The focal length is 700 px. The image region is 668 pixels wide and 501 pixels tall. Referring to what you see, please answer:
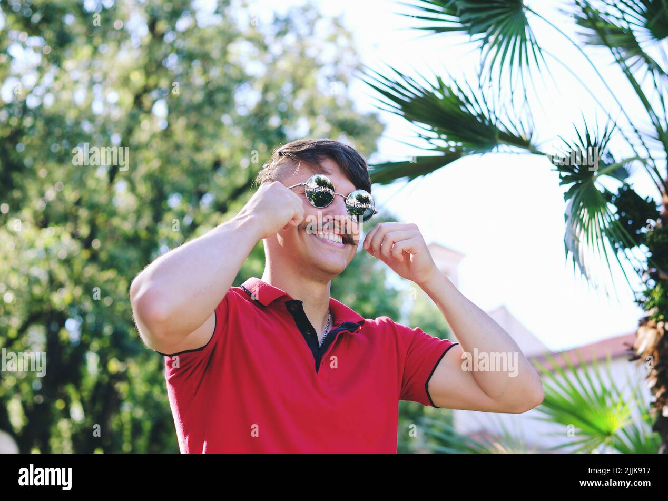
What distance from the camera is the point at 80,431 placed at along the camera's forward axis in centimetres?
1353

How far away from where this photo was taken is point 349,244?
2.29 m

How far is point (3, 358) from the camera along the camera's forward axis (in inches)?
458

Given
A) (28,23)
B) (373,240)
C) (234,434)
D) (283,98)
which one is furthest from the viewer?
(283,98)

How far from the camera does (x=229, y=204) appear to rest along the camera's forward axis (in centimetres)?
1290

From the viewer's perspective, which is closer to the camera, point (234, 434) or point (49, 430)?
point (234, 434)

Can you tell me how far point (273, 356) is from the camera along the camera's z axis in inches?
79.3

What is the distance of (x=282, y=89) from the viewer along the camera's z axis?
12243 millimetres

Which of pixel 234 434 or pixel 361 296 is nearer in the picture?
pixel 234 434

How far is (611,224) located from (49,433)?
40.7 ft

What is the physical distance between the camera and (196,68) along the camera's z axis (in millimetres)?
11658

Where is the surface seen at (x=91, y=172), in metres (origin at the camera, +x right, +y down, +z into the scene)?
(-3.79, -1.23, 10.89)

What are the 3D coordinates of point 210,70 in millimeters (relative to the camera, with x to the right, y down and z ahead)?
(-2057, -3013, 11642)

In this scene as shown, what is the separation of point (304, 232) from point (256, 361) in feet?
1.53

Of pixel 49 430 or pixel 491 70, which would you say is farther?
pixel 49 430

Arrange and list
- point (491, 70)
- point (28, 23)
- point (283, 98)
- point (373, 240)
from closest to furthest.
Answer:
point (373, 240)
point (491, 70)
point (28, 23)
point (283, 98)

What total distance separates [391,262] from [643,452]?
2478mm

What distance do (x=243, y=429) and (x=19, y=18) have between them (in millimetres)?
9639

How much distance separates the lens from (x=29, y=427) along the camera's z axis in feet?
42.2

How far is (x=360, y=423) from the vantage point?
6.57 feet

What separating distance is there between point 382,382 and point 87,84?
10.1 metres

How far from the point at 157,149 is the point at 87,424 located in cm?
567

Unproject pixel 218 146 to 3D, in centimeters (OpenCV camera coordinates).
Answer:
(-194, -175, 1176)
